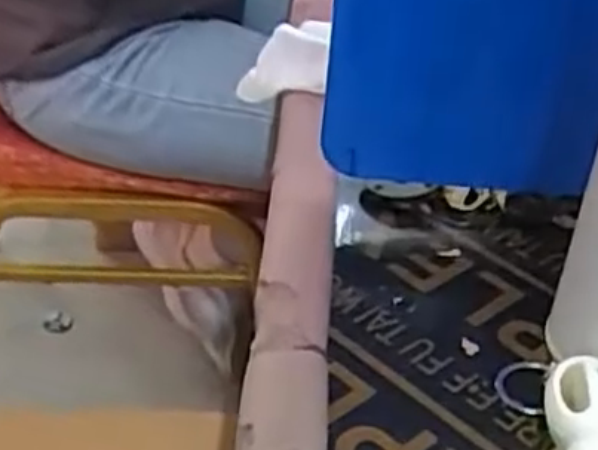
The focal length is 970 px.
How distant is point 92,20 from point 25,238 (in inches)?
28.77

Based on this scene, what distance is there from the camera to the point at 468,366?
1.297 ft

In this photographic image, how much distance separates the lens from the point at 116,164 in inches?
40.73

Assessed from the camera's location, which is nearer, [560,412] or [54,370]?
[560,412]

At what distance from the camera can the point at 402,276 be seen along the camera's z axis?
0.442 m

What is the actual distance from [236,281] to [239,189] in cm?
12.1

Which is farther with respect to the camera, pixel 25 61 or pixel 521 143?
pixel 25 61

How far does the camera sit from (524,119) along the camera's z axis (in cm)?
43.2

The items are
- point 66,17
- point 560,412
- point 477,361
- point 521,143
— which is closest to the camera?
point 560,412

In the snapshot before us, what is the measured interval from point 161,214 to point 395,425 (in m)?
0.728

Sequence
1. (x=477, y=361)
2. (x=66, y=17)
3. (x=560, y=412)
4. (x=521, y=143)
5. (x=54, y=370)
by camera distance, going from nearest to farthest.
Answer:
1. (x=560, y=412)
2. (x=477, y=361)
3. (x=521, y=143)
4. (x=66, y=17)
5. (x=54, y=370)

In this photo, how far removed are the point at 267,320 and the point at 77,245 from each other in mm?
1244

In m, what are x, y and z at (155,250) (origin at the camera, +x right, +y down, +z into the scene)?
(-0.192, 0.034, 1.305)

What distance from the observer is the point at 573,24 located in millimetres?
374

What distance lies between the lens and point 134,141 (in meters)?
1.022

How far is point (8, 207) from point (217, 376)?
44.9cm

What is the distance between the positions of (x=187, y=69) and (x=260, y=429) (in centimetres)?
67.7

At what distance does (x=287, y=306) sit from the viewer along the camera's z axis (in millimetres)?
407

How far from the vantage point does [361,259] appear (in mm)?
455

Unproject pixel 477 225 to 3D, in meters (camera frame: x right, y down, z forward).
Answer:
(0.090, 0.000, 0.485)

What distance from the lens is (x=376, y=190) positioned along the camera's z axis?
1.606ft

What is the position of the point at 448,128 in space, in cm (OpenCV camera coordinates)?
(7.0, -4.5, 45.1)

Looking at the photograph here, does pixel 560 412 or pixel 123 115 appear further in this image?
pixel 123 115
